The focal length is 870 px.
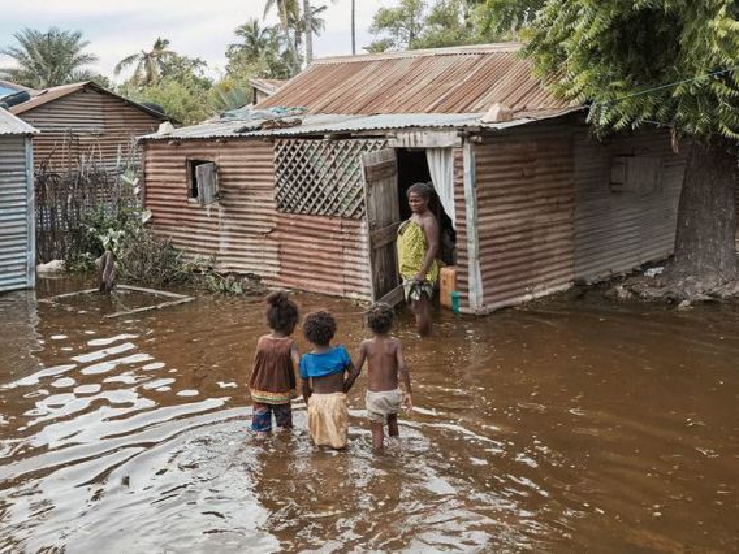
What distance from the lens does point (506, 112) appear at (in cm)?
1039

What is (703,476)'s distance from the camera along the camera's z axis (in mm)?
5724

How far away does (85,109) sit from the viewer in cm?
2314

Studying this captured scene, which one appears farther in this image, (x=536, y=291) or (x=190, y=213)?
(x=190, y=213)

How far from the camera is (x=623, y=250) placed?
43.4ft

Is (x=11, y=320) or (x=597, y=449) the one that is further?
(x=11, y=320)

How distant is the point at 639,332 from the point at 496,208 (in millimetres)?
2244

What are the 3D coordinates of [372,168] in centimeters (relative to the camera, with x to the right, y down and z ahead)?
(4, -134, 1072)

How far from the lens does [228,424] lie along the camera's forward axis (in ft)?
22.4

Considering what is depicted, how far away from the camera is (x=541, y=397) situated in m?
7.55

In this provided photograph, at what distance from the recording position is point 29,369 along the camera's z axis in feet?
28.5

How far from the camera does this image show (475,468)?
232 inches

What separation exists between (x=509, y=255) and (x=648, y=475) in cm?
545

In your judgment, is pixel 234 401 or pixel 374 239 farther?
pixel 374 239

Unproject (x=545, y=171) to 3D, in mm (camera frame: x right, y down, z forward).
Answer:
(2303, -1387, 11476)

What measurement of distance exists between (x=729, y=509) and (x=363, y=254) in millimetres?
6922

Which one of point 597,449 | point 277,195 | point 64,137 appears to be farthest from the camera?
point 64,137

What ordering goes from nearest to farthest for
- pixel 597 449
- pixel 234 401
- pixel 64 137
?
pixel 597 449 → pixel 234 401 → pixel 64 137

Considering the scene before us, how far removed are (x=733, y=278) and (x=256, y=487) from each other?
26.6ft

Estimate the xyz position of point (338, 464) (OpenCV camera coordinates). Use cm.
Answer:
(-21, 126, 586)

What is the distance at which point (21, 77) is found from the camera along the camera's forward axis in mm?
39902

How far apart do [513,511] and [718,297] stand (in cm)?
712

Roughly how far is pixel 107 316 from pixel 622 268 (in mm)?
7485
